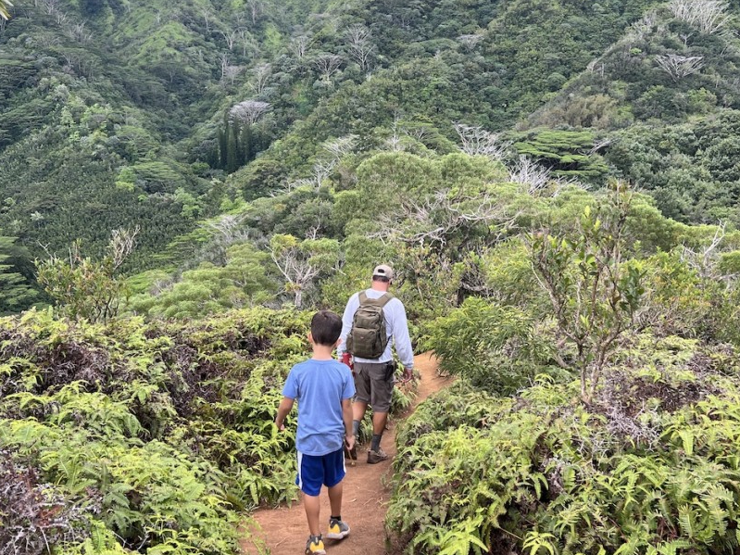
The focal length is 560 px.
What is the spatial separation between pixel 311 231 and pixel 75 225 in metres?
26.6

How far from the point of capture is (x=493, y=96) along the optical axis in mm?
48359

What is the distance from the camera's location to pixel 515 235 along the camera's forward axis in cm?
1416

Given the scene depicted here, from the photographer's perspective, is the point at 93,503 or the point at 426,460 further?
the point at 426,460

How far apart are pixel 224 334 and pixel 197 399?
1.69 meters

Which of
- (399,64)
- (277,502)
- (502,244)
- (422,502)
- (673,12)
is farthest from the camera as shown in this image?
(399,64)

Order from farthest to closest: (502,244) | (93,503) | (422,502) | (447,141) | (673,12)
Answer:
1. (673,12)
2. (447,141)
3. (502,244)
4. (422,502)
5. (93,503)

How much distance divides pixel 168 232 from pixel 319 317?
135 ft

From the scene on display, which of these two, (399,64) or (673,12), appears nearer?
(673,12)

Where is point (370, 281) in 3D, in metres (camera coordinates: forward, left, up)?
(13.30, 0.01, -0.07)

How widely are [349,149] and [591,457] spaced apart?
33.1 meters

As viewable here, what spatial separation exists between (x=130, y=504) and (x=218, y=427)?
6.12 ft

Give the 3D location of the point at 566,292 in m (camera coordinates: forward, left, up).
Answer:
(4.80, -1.66, -0.12)

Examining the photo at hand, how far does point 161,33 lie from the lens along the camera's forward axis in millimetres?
76816

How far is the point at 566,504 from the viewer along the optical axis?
330 centimetres

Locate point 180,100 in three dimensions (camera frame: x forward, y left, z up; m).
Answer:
(68.52, 23.68, 22.07)

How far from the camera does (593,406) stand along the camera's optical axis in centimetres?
387

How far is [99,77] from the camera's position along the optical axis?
62.0 metres

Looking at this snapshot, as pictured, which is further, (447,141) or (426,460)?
(447,141)

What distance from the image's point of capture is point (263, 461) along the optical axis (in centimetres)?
481

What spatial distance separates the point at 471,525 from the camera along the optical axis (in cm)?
335

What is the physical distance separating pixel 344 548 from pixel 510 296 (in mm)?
5936

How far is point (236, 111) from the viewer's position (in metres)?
53.6
